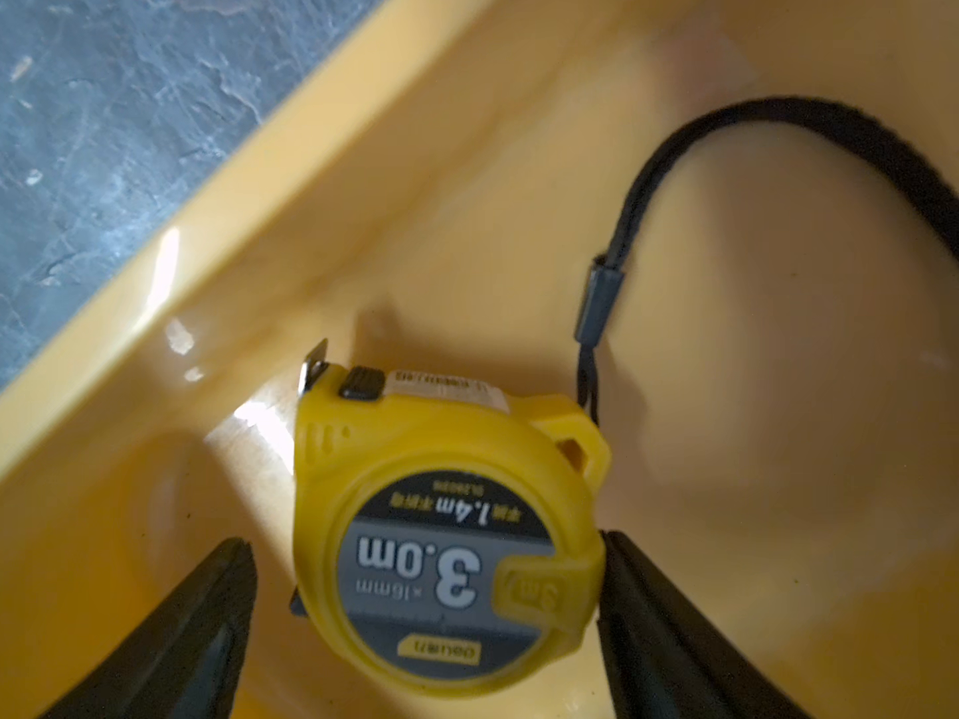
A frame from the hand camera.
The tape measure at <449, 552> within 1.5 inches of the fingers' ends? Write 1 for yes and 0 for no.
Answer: 1
